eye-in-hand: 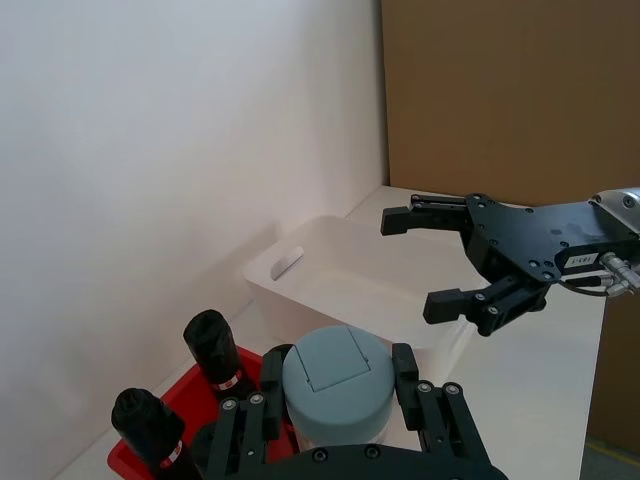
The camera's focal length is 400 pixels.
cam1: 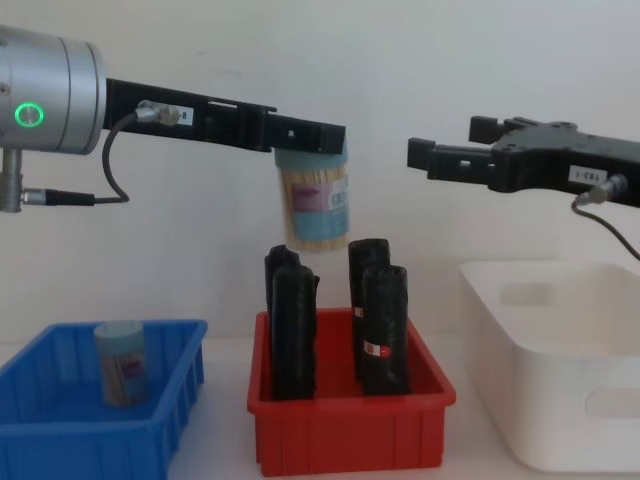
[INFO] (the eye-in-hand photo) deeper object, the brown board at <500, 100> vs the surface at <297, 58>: The brown board at <500, 100>
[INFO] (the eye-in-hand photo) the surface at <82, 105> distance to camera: 40.4 centimetres
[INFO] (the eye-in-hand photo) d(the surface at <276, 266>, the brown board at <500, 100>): 53.6 centimetres
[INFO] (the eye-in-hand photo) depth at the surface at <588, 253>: 24.1 centimetres
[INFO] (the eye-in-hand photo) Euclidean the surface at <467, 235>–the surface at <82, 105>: 39.6 centimetres
